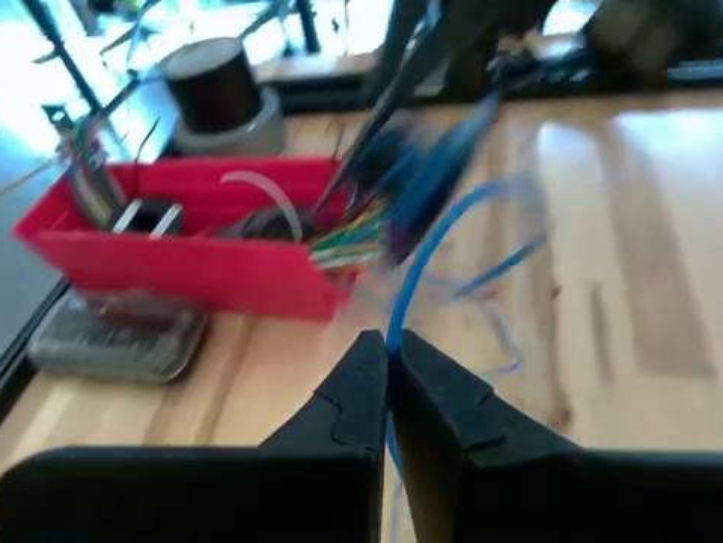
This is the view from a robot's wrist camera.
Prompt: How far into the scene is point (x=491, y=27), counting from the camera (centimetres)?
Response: 19.8 centimetres

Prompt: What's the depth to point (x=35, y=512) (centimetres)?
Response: 3.5 centimetres

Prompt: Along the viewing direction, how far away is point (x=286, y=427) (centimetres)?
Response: 6.4 centimetres

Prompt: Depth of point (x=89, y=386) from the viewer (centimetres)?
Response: 39.2 centimetres

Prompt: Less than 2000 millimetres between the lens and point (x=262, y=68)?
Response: Yes

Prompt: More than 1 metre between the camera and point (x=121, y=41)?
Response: Yes

